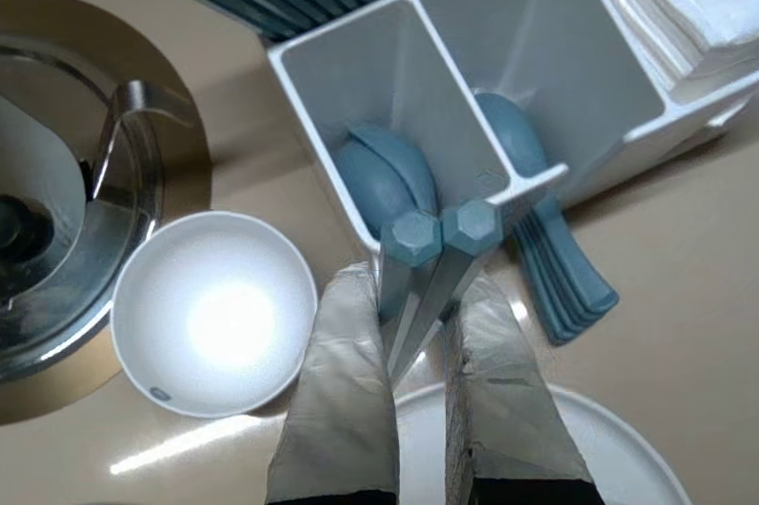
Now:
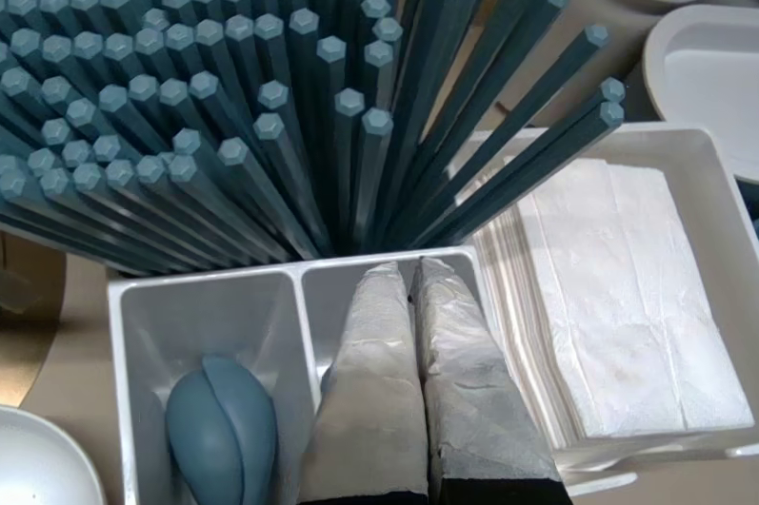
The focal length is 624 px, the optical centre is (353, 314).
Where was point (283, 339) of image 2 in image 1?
[415, 66]
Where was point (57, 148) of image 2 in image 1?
out of view
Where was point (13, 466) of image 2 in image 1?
[225, 267]
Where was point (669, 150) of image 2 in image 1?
out of view
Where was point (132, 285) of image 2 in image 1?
[286, 47]
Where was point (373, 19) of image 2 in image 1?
out of view
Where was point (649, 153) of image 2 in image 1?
out of view
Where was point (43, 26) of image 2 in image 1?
out of view
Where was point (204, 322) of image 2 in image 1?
[344, 77]
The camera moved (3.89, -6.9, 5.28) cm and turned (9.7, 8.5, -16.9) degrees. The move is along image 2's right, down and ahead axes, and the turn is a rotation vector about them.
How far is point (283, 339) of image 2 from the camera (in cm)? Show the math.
Same point in image 1: (415, 66)
Lens distortion: small
With the camera's turn undone = (415, 66) rotated by (-9.7, -8.5, 16.9) degrees = (373, 196)
Disparity in y = 196 - 339 = -143 px
Pixels from centre = 196 - 314 = -118 px
Depth = (focal length · move down - pixels from centre · move ahead) / disparity = (624 · (-6.9) - (-118) · 5.28) / (-143) = (-4305.6 - (-623.04)) / (-143) = -3682.56 / (-143) = 25.8 cm
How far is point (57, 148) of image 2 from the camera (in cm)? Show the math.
Same point in image 1: out of view, so can't triangulate
Depth ≈ 15.5 cm
